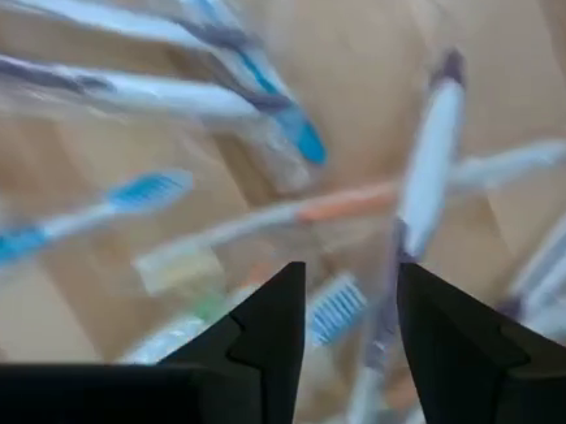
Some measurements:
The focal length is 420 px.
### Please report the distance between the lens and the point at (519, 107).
154 mm

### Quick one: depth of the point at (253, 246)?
170 mm

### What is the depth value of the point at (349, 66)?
155 mm

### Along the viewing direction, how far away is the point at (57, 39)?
155 mm

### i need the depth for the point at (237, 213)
168 mm

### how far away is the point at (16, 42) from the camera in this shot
157 mm

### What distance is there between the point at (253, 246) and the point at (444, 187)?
79 mm

